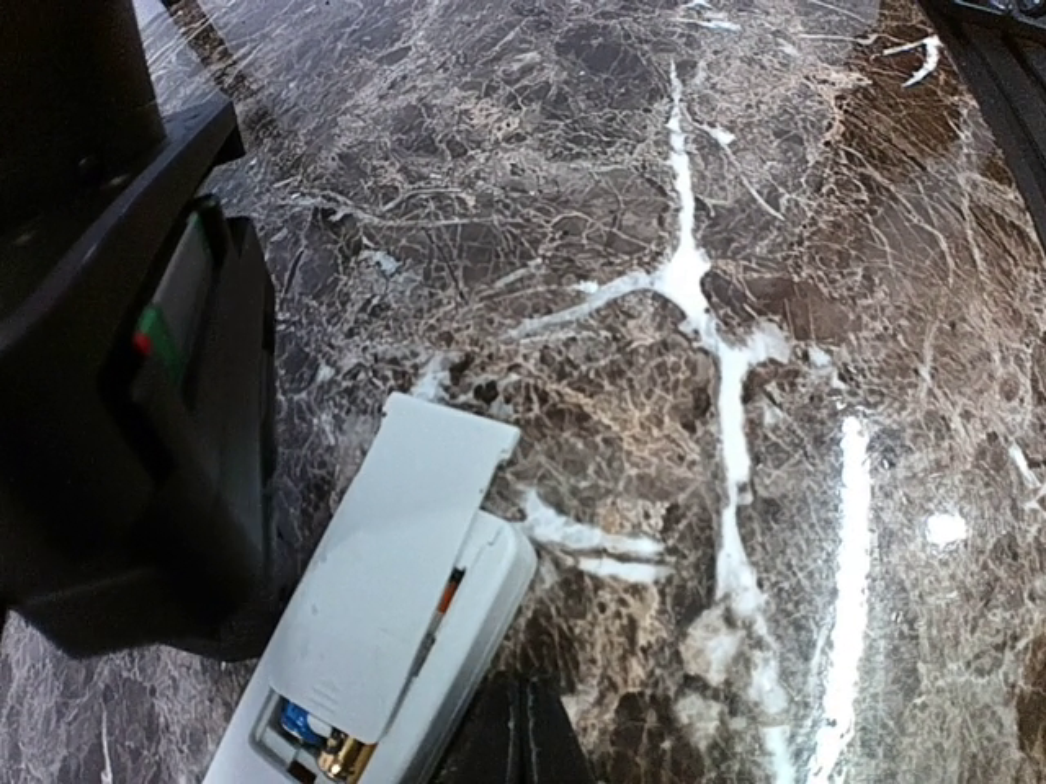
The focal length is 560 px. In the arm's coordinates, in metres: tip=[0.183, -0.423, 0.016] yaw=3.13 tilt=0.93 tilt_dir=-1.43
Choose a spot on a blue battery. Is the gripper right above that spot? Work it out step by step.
Blue battery: pixel (296, 717)
Where the gripper would land: (528, 690)
Offset right in the image ≈ -0.039 m
Offset up in the image ≈ -0.007 m
Image right, in the arm's axes = (cos(yaw), sin(yaw)) = (cos(3.13), sin(3.13)) = (-1.000, 0.012)
Image up, in the arm's axes = (-sin(yaw), cos(yaw)) = (-0.012, -1.000)
Move = offset right × image right + offset up × image up = -0.039 × (-1.000, 0.012) + (-0.007) × (-0.012, -1.000) = (0.039, 0.007) m
Target = tip + move = (0.183, -0.423) + (0.039, 0.007) = (0.222, -0.416) m
Length of the move = √(0.039² + 0.007²) = 0.040 m
Lined up (within 0.02 m)? 0.040 ≥ 0.02, so no
